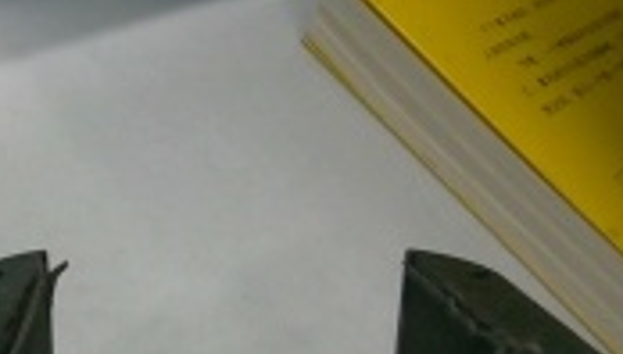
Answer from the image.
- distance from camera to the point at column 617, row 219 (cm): 16
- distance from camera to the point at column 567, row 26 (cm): 19
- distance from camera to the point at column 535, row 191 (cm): 16
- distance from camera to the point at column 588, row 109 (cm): 17
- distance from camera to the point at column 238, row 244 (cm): 15
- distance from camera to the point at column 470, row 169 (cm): 17
